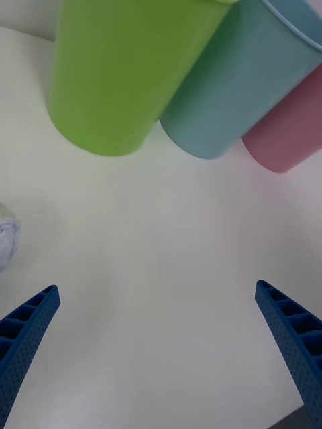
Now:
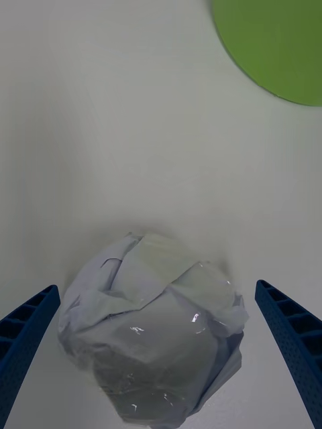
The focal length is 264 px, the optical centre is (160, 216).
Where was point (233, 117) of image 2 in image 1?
[51, 156]
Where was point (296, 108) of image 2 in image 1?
[93, 155]
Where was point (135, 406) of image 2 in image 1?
out of view
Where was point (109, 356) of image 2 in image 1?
out of view
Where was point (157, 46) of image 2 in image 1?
[9, 116]
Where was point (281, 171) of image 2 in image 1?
[77, 184]
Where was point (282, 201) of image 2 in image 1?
[75, 199]
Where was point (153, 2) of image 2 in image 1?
[12, 96]
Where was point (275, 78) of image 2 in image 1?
[76, 138]
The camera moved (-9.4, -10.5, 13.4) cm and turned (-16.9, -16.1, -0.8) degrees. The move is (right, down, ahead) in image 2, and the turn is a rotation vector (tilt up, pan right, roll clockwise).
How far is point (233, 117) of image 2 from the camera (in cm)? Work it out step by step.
Same point in image 1: (51, 156)
Lens distortion: small
Without the rotation = (51, 156) rotated by (16.9, 16.1, 0.8) degrees = (125, 72)
Parallax in x = 125 − 233 = -108 px
Pixels from centre = 125 − 160 = -35 px
Depth = (focal length × move right − pixels from centre × move ahead) / parallax = (264 × (-9.4) − (-35) × 13.4) / (-108) = (-2481.6 − (-469)) / (-108) = -2012.6 / (-108) = 18.6 cm
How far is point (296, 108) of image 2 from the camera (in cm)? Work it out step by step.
Same point in image 1: (93, 155)
Lens distortion: small
Without the rotation = (93, 155) rotated by (16.9, 16.1, 0.8) degrees = (167, 67)
Parallax in x = 167 − 296 = -129 px
Pixels from centre = 167 − 160 = 7 px
Depth = (focal length × move right − pixels from centre × move ahead) / parallax = (264 × (-9.4) − 7 × 13.4) / (-129) = (-2481.6 − 93.8) / (-129) = -2575.4 / (-129) = 20.0 cm
